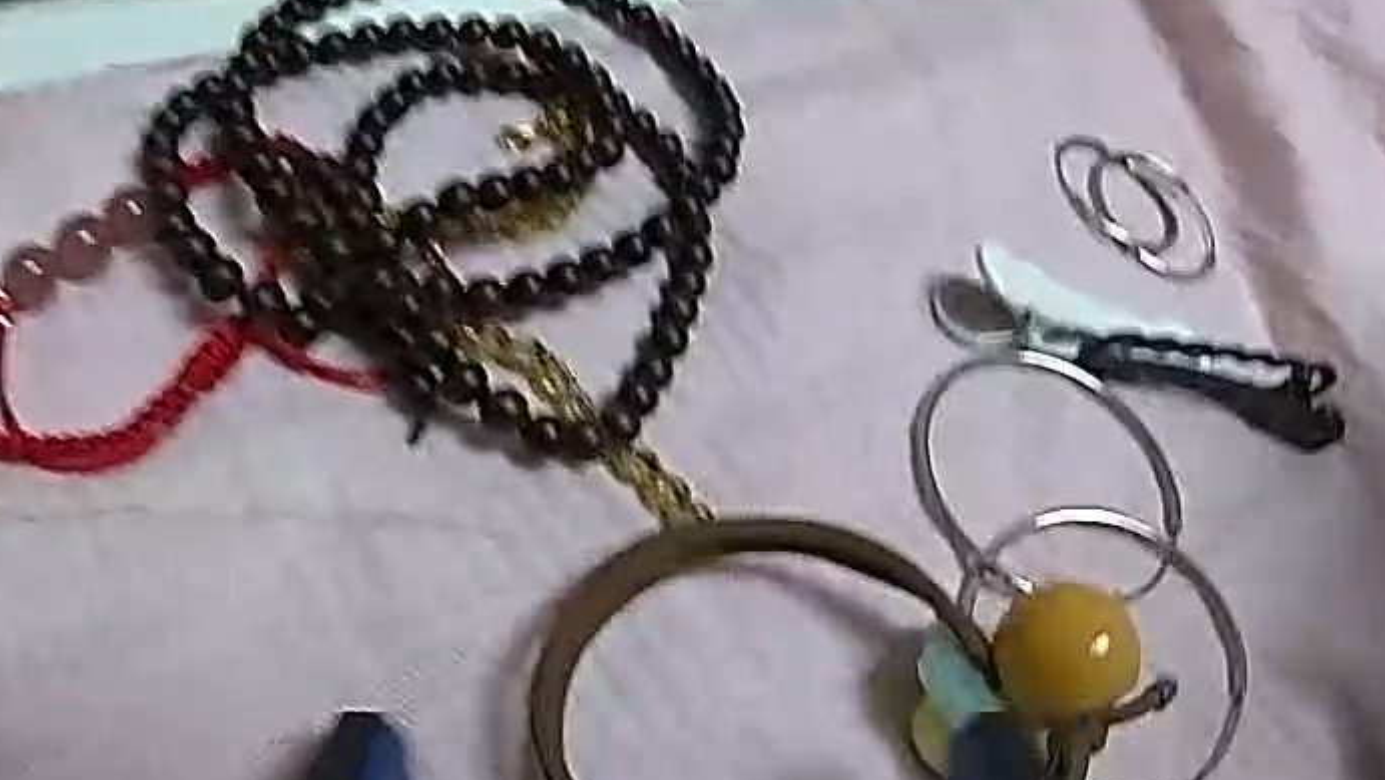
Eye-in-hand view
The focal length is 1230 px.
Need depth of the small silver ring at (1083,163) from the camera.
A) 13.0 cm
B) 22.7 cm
B)
